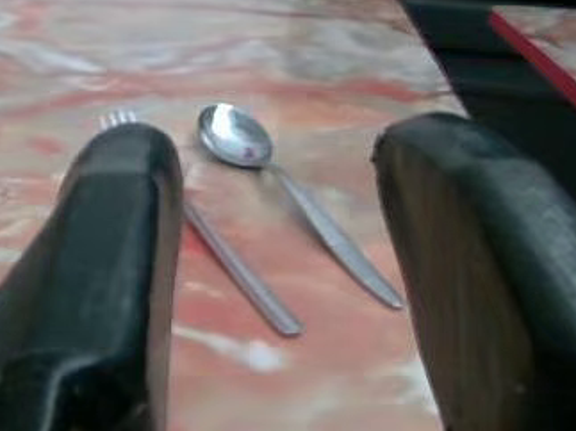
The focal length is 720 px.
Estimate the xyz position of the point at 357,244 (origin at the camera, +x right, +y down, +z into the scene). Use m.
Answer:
(0.031, 0.013, 0.338)

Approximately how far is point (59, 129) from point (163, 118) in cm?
6.7

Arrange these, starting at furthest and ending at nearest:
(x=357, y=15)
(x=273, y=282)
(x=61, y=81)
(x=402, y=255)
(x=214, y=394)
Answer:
(x=357, y=15), (x=61, y=81), (x=273, y=282), (x=214, y=394), (x=402, y=255)

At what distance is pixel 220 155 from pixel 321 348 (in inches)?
6.20

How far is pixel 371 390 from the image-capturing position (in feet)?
0.832

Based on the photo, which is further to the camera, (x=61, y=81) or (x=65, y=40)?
(x=65, y=40)

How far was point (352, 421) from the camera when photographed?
240 millimetres

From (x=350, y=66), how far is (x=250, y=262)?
32.3cm

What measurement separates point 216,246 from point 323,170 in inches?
4.31

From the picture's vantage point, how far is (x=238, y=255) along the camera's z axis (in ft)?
1.035

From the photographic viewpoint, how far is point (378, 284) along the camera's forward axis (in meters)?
0.310

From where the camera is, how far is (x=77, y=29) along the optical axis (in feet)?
2.022

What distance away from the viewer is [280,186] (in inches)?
14.96

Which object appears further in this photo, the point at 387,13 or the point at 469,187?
the point at 387,13

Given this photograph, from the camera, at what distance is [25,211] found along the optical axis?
12.87 inches

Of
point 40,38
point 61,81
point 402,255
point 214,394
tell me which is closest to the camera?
point 402,255

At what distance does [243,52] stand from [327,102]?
0.127 meters

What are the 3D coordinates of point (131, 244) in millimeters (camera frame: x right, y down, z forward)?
(-15, 3, 68)

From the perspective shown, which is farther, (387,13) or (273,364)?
(387,13)

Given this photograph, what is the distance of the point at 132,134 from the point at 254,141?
1.008 ft

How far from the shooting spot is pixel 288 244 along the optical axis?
1.081ft

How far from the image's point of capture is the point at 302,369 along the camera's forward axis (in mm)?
258

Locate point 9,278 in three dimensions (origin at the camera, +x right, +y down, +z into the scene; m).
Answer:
(-0.028, 0.007, 0.070)
